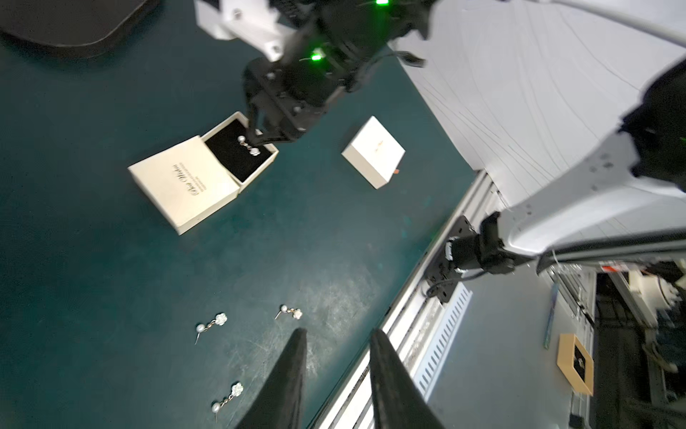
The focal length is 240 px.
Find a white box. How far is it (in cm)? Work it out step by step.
Position in the image: (372, 152)
Endpoints: (356, 134), (393, 171)
Size in the image = √((393 - 356)² + (171 - 134)²) = 52 px
Physical size ≈ 9.1 cm
Distance from the camera = focal length · physical size / size in the image = 240 · 9.1 / 52 = 42.0 cm
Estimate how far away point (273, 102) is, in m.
0.194
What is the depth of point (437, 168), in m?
0.567
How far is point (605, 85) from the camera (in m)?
0.451
